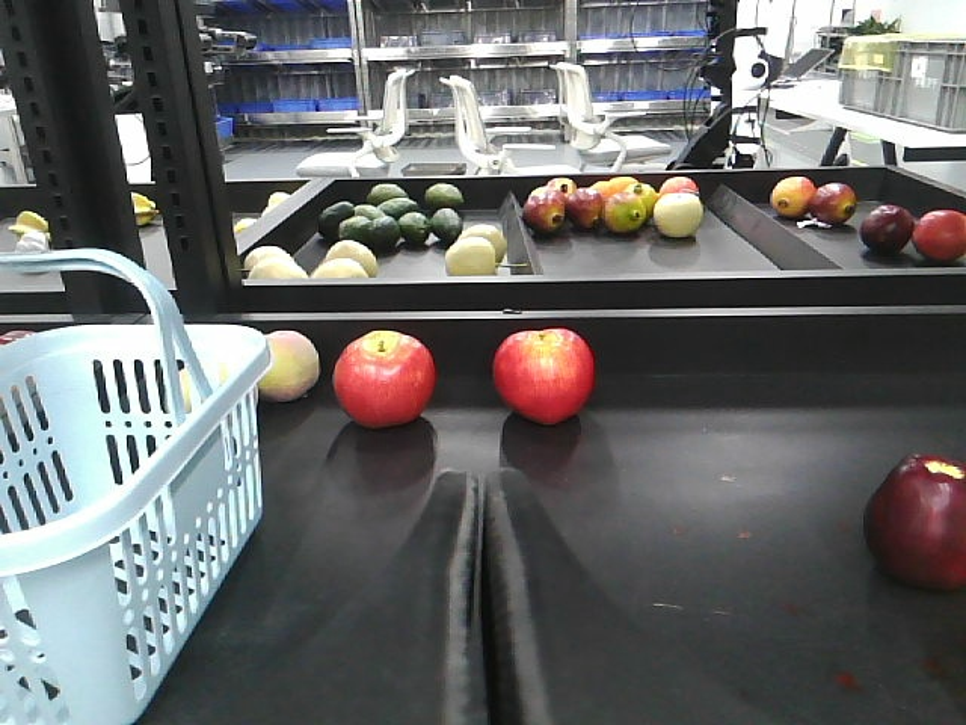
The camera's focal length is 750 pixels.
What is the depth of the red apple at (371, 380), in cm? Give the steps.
Physical size ≈ 9.7 cm
Endpoints: (333, 388), (434, 368)
Size in the image = sqrt((434 - 333)^2 + (388 - 368)^2) = 103 px
Depth = focal length * physical size / size in the image = 750 * 9.7 / 103 = 70.6 cm
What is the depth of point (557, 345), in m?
0.711
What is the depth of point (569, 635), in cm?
7.3
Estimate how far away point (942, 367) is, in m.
0.810
